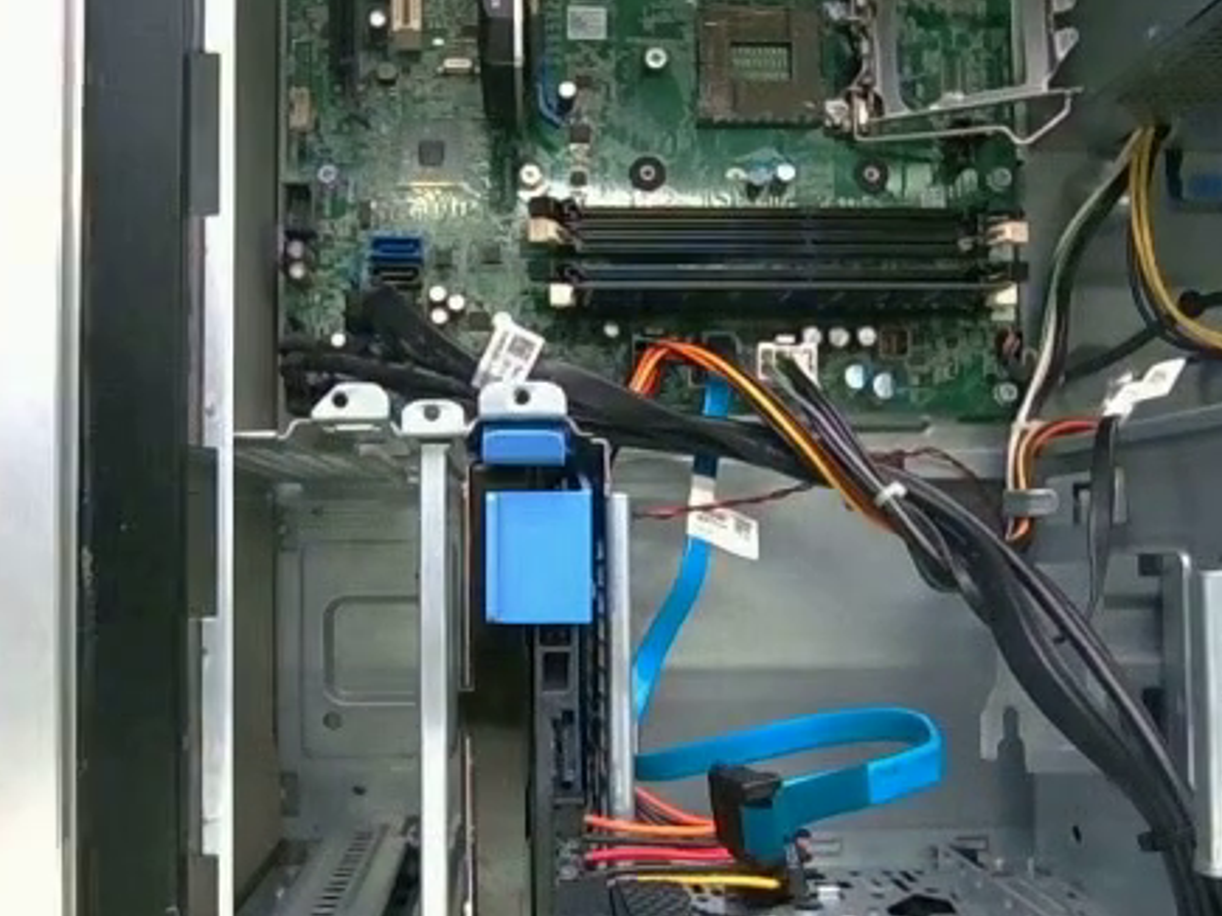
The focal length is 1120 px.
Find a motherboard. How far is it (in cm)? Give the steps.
Position in the image: (599, 94)
Edges: (283, 114), (1019, 121)
Apparent size = sqrt((1019 - 283)^2 + (121 - 114)^2) = 736 px
True size ≈ 23.8 cm
Depth = focal length * true size / apparent size = 1120 * 23.8 / 736 = 36.2 cm
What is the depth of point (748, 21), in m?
0.370
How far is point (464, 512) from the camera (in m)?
0.231
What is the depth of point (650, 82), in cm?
37.0
